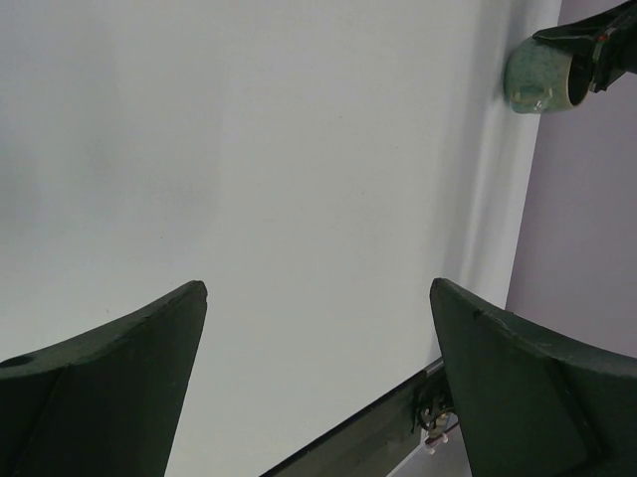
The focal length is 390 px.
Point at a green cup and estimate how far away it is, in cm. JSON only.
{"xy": [537, 79], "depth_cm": 50.1}
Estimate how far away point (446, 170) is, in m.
0.462
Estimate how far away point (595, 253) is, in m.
0.701
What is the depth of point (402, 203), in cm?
40.3
